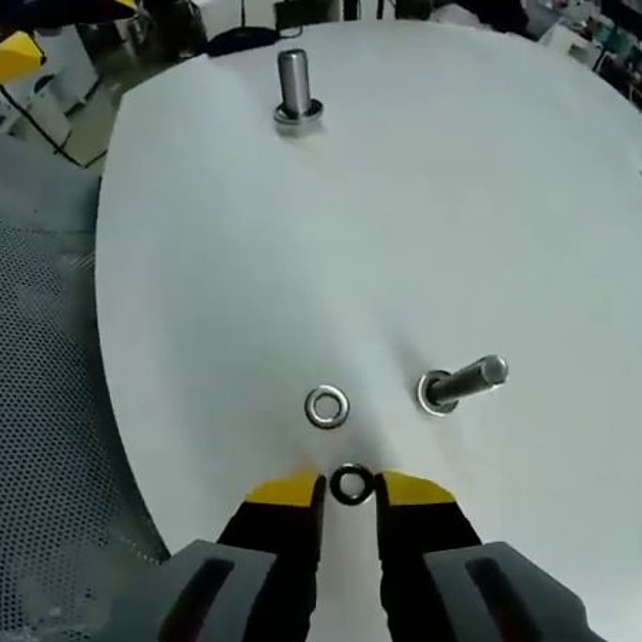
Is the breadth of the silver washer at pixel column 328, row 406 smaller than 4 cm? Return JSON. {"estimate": true}
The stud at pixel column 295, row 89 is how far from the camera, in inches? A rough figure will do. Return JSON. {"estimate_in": 6}
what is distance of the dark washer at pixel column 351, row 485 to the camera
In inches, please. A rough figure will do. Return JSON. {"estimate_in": 5}
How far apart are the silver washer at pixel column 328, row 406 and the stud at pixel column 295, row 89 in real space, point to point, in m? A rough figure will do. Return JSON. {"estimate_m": 0.20}
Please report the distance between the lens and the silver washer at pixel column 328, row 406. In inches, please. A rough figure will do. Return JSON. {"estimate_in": 5}
